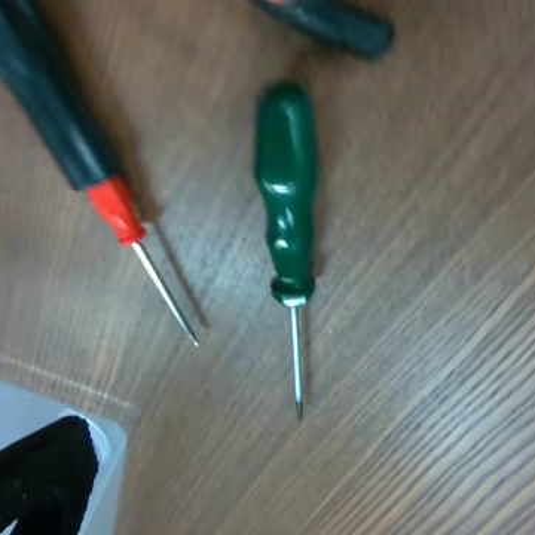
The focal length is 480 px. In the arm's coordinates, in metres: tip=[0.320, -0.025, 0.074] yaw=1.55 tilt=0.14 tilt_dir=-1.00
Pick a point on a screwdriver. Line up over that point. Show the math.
Screwdriver: pixel (6, 27)
Where the gripper would land: (357, 246)
Gap right in the image ≈ -0.098 m
Gap up in the image ≈ 0.070 m
Image right, in the arm's axes = (cos(yaw), sin(yaw)) = (cos(1.55), sin(1.55)) = (0.021, 1.000)
Image up, in the arm's axes = (-sin(yaw), cos(yaw)) = (-1.000, 0.021)
Move = gap right × image right + gap up × image up = -0.098 × (0.021, 1.000) + 0.070 × (-1.000, 0.021) = (-0.072, -0.097) m
Goal = tip + move = (0.320, -0.025) + (-0.072, -0.097) = (0.248, -0.122) m
Length of the move = √((-0.072)² + (-0.097)²) = 0.121 m
Lined up already (within 0.02 m)? 0.121 ≥ 0.02, so no
